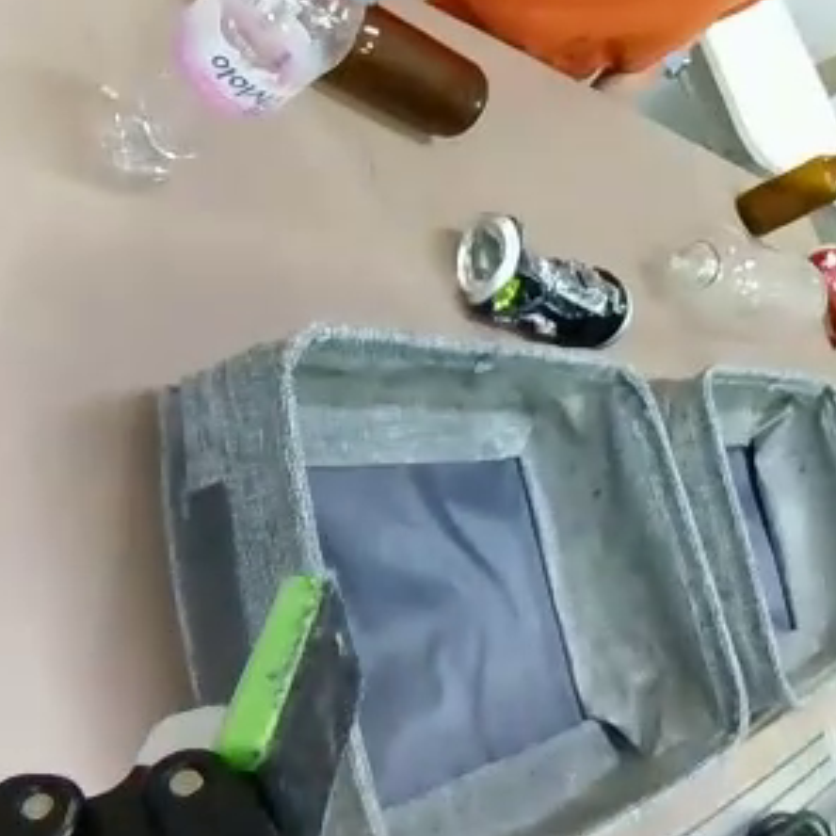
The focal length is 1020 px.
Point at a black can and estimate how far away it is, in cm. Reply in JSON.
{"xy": [554, 300], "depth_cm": 63.9}
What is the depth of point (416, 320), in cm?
58.1
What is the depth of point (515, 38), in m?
0.865
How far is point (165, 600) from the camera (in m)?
0.385
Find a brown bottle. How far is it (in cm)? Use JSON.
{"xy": [399, 69], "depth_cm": 59.3}
